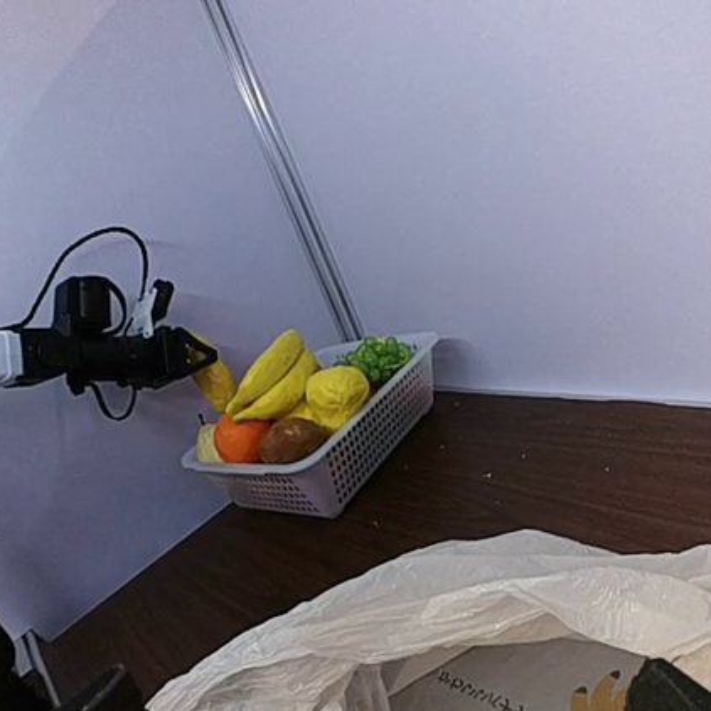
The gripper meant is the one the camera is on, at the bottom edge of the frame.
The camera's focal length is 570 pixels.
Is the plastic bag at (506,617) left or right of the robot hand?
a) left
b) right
b
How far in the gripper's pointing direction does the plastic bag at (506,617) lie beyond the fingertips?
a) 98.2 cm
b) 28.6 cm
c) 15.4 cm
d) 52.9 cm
c
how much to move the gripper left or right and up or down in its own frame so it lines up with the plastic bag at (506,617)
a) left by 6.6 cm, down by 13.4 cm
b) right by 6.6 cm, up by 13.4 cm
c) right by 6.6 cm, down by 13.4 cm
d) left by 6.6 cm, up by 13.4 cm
c
